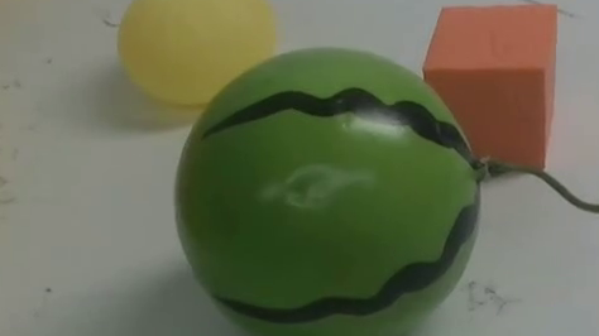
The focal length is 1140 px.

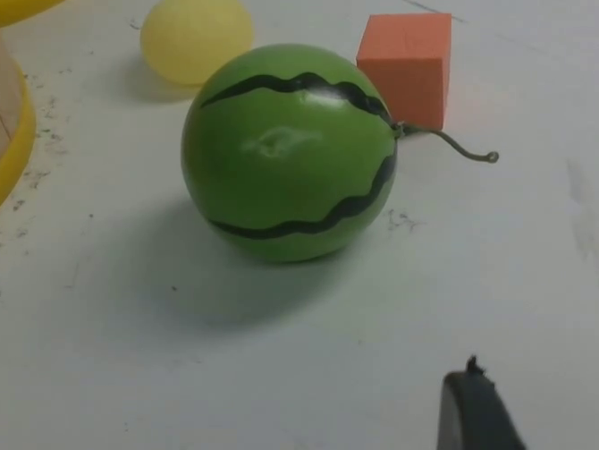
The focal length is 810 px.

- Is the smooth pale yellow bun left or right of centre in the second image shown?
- left
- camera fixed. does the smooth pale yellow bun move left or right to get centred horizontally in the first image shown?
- right
